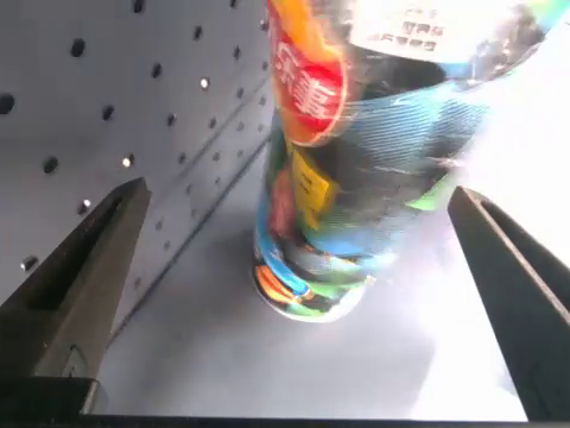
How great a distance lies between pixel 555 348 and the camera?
83mm

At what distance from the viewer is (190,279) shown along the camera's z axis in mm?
214

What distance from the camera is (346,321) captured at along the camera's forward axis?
0.214m

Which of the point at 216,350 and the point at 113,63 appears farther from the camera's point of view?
the point at 216,350

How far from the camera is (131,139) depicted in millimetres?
142

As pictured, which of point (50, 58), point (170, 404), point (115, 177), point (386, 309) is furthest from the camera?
point (386, 309)

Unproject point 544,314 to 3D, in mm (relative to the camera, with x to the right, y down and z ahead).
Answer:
(57, 22, 86)

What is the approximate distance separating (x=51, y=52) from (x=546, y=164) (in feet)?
1.054

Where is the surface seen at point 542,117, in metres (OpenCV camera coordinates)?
(0.208, -0.078, 0.322)

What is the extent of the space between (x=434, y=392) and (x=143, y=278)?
16.1 centimetres

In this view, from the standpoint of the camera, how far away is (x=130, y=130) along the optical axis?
0.139m

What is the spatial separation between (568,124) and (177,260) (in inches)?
12.68

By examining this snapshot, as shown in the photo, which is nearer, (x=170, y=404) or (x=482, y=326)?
(x=170, y=404)

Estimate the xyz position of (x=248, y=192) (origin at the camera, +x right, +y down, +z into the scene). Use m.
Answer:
(-0.023, -0.014, 0.251)

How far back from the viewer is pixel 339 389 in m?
0.195

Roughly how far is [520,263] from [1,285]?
0.146 m

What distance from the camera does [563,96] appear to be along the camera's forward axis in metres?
0.339

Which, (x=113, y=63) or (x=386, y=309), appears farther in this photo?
(x=386, y=309)

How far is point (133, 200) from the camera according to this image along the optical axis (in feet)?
0.373

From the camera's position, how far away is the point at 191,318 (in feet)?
0.669

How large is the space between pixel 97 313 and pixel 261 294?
0.121 metres

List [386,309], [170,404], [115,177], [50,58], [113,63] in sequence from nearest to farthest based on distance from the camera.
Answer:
[50,58] < [113,63] < [115,177] < [170,404] < [386,309]

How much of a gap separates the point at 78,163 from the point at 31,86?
0.032 meters
